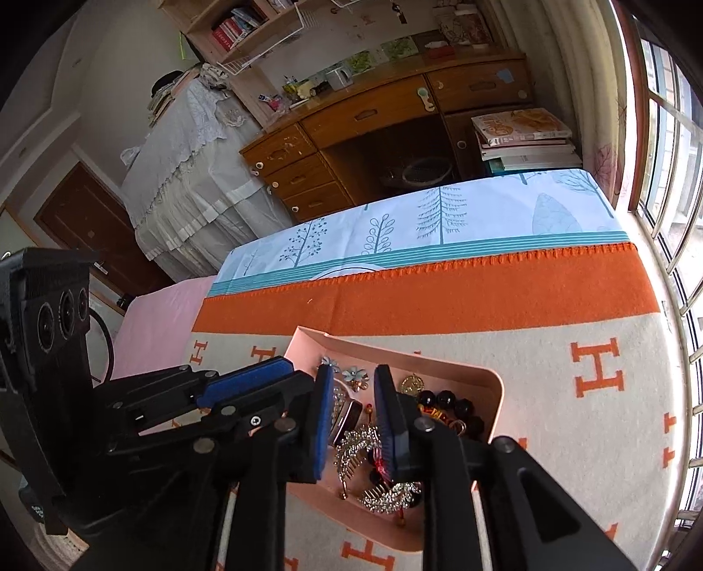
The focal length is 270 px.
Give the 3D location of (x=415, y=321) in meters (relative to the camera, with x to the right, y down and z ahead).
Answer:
(0.057, 0.017, 0.240)

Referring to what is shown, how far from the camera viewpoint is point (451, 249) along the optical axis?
263mm

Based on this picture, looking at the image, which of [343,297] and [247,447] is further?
[343,297]

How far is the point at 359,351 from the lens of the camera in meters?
0.217

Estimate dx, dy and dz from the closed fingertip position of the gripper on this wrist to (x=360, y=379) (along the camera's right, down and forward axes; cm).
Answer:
(0.6, 2.8, 9.0)

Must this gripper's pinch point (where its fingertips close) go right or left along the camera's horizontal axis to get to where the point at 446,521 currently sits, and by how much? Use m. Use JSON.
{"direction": "right", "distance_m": 0.019}

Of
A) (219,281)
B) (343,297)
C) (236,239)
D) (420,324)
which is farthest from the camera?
(236,239)

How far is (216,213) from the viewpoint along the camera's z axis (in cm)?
121.9

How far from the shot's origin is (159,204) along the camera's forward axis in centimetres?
133.2

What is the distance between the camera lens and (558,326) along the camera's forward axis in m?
0.169

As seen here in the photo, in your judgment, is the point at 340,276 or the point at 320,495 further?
the point at 340,276

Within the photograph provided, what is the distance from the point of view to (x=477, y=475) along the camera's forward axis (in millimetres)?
62

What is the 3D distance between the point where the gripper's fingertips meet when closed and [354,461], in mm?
91

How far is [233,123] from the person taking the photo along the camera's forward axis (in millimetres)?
1012

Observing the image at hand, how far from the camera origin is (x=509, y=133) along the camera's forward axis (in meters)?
0.468

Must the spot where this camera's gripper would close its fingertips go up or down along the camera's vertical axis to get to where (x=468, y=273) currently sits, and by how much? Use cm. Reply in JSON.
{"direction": "up", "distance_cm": 6.4}

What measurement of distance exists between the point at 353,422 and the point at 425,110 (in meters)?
0.914

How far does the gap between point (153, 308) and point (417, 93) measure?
1.429 m

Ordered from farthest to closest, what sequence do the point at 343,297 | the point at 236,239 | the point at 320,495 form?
1. the point at 236,239
2. the point at 343,297
3. the point at 320,495

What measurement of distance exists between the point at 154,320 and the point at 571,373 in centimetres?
132.7

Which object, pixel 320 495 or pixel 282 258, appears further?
pixel 282 258

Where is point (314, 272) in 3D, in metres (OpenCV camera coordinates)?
(-0.051, -0.040, 0.353)

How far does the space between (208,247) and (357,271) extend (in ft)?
4.876

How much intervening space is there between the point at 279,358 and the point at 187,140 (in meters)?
1.431

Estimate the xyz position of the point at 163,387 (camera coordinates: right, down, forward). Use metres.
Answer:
(-0.107, 0.048, 0.119)

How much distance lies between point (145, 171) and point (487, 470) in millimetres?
2081

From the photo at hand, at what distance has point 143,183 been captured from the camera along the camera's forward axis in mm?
1318
